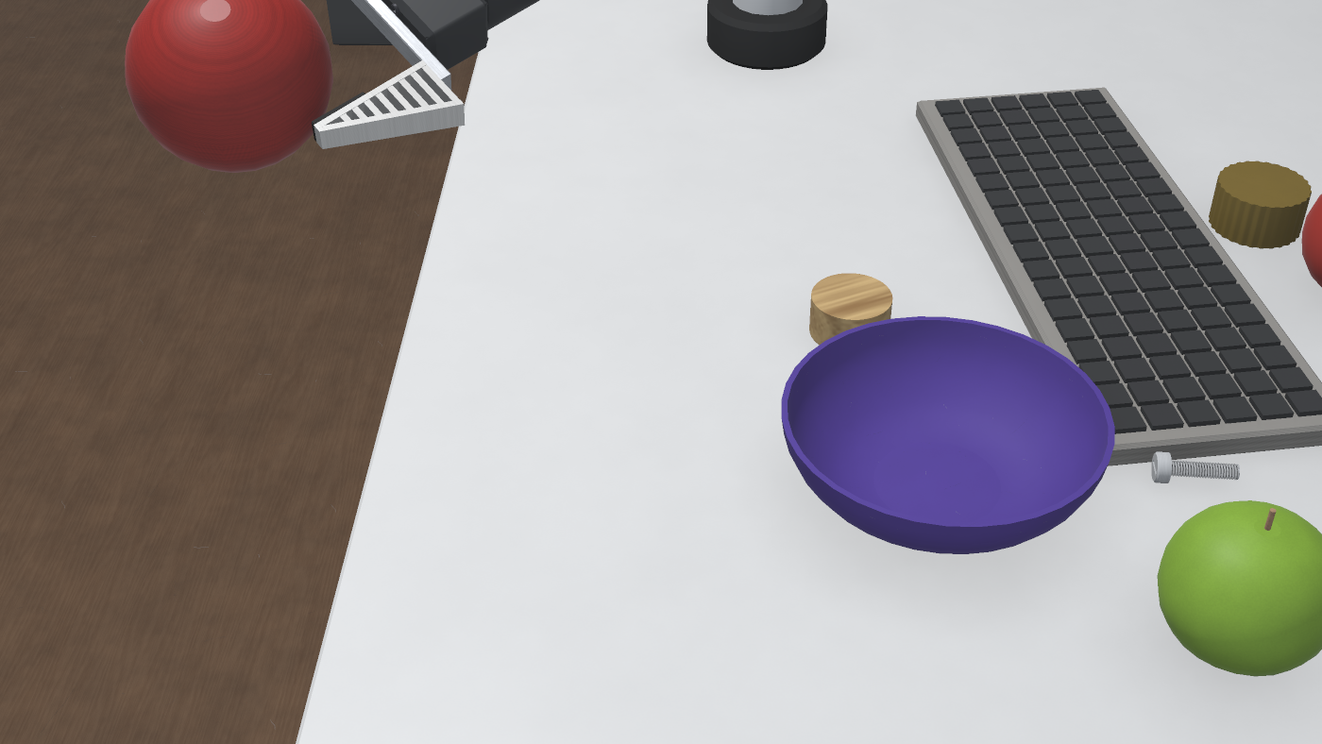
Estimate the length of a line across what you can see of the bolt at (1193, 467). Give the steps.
Actual size ≈ 4.3 cm
Opposite edges: (1151, 467), (1239, 467)
Size in pixels = 1239 - 1151 = 88 px
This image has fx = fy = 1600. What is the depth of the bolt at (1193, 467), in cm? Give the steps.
Distance = focal length · actual size / size in pixels = 1600 · 4.3 / 88 = 78.2 cm
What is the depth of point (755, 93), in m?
1.103
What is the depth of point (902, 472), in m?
0.786
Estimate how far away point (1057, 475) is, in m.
0.769
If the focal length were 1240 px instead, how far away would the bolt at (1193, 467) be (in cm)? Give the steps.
Distance = focal length · actual size / size in pixels = 1240 · 4.3 / 88 = 60.6 cm
